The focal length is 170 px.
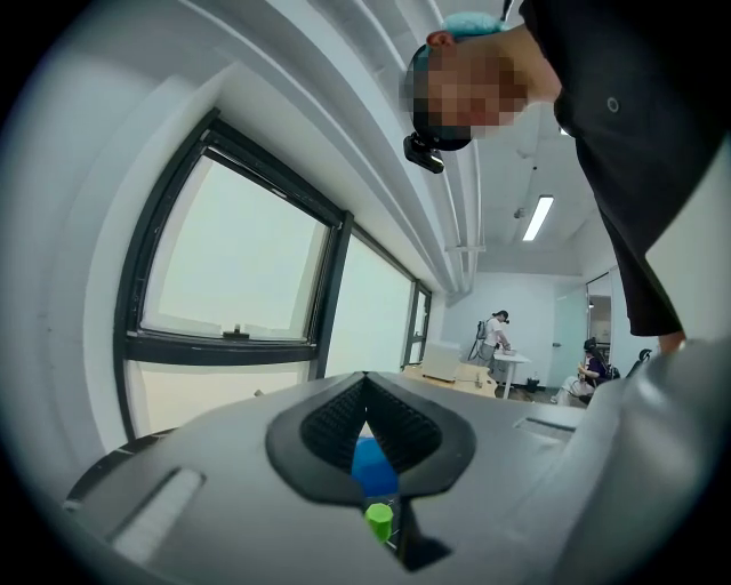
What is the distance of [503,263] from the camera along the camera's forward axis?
345.9 centimetres

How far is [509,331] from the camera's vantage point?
304.0 centimetres

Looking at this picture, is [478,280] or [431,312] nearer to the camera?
[431,312]

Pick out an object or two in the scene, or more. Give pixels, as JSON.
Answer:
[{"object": "blue cup", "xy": [374, 462]}]

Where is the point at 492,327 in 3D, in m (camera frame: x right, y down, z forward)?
(2.437, 0.750, 2.804)

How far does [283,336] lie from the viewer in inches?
34.03

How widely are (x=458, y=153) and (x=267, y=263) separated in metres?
1.122

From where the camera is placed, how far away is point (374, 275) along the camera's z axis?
155.6 centimetres

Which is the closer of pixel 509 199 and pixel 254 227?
pixel 254 227

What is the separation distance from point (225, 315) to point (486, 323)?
3.875 metres

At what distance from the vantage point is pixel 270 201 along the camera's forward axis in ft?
2.413

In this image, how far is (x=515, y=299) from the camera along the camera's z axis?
313.9cm

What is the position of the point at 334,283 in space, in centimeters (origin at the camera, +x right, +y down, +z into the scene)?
(-18.3, -2.5, 100.6)

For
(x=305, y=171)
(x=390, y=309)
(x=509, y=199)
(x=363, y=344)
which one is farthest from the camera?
(x=509, y=199)

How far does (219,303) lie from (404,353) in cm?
224.5

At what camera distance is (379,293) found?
1659 millimetres

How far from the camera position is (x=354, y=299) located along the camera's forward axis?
1.314 meters

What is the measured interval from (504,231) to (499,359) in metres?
2.697
